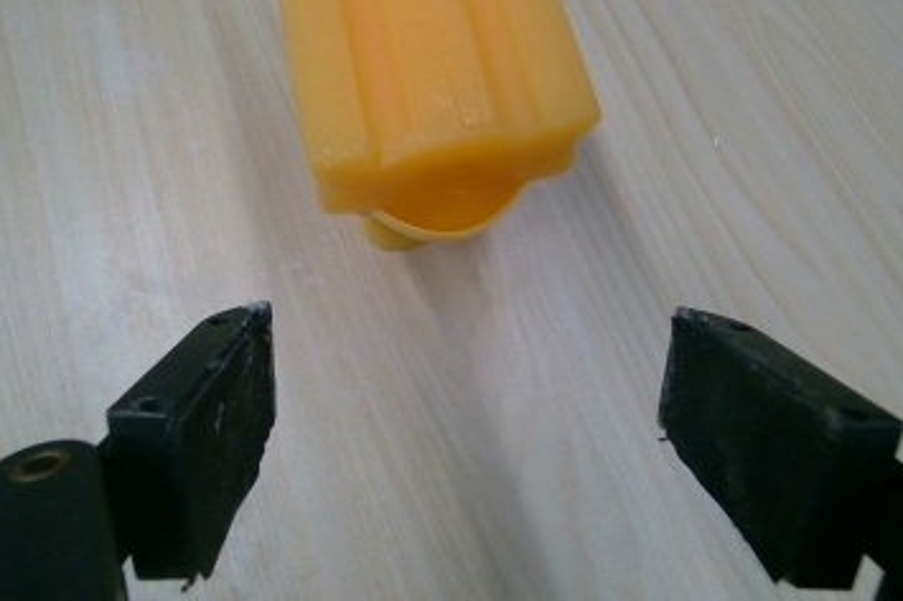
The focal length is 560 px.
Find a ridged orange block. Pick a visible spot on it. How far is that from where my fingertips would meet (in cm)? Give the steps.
Where the fingertips would meet: pixel (457, 327), depth: about 11.2 cm
Ridged orange block: pixel (446, 98), depth: about 12.9 cm
Forward = object depth - fingertip depth = 12.9 - 11.2 = 1.7 cm
Right of the fingertips: about -0.1 cm
Down from the fingertips: about -5.3 cm
Distance = sqrt(forward^2 + right^2 + down^2) = sqrt(1.7^2 + (-0.1)^2 + (-5.3)^2) = 5.6 cm
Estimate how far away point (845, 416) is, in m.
0.06
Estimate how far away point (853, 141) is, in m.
0.23
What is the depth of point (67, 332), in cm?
20.0
